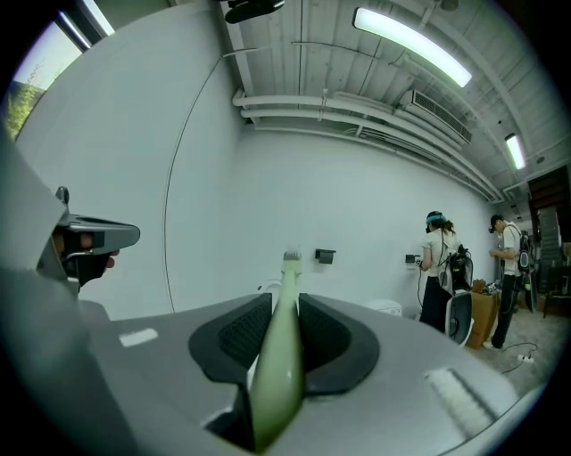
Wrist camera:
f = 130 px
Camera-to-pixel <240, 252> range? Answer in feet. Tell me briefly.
The z-distance from the camera to pixel <240, 252> is 4 ft.

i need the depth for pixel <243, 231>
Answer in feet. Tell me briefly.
The depth of pixel <243, 231> is 4 ft.

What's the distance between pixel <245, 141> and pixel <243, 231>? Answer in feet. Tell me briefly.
Pixel <243, 231> lies at a distance from pixel <245, 141> of about 4 ft.

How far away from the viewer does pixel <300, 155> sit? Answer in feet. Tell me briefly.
The z-distance from the camera to pixel <300, 155> is 5 ft.

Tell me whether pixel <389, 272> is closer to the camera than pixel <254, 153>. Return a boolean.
true

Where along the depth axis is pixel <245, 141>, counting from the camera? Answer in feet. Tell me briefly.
The camera sees pixel <245, 141> at a depth of 5 ft.

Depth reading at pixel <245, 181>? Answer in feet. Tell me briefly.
The depth of pixel <245, 181> is 5 ft.

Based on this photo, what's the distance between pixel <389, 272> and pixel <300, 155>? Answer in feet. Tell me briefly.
The Euclidean distance from pixel <389, 272> to pixel <300, 155> measures 6 ft.

